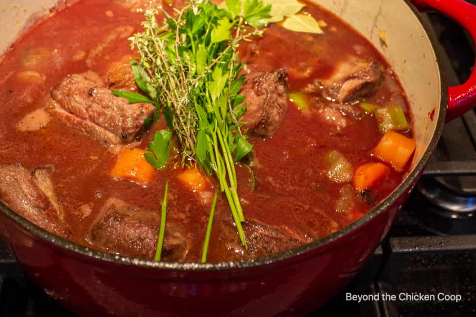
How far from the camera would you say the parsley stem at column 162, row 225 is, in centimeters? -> That's 39.0 cm.
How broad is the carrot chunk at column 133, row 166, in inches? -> 0.9 in wide.
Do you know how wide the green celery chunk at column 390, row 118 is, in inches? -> About 0.6 in, judging by the image.
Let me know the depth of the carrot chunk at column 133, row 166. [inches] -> That's 17.1 in.
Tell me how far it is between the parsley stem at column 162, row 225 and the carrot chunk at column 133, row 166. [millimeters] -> About 55 mm apart.
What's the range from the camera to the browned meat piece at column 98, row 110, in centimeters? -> Its depth is about 45.4 cm.
